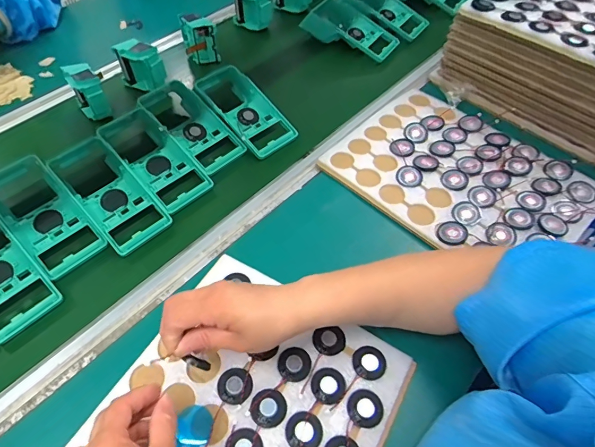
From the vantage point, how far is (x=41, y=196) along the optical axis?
57.5 cm

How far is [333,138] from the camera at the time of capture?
62.7 cm

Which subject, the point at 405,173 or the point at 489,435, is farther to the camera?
the point at 405,173

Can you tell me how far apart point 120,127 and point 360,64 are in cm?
46.2

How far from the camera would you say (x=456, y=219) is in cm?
52.9

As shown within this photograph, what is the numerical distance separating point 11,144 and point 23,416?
60.3cm

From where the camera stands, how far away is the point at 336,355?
41.7cm

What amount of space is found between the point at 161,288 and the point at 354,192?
0.283 metres

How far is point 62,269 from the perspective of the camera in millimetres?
479

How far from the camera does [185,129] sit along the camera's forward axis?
2.029 feet

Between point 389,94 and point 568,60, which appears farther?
point 389,94

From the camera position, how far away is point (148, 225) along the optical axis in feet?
1.709

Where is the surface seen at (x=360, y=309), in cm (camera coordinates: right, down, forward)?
(5.5, 7.6, 35.7)

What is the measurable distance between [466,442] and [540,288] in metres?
0.130

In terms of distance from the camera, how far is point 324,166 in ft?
1.925

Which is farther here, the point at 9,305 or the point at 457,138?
the point at 457,138

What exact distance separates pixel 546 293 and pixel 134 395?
33.1cm

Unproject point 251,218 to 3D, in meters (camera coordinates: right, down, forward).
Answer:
(-0.062, -0.007, 0.536)

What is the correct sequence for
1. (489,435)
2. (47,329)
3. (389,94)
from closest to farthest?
(489,435) < (47,329) < (389,94)

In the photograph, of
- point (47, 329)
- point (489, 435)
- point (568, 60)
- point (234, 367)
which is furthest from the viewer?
point (568, 60)

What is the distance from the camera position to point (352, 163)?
0.585 m

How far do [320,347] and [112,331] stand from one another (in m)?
0.231

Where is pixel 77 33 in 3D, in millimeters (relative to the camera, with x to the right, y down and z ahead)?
(-548, -471, 981)
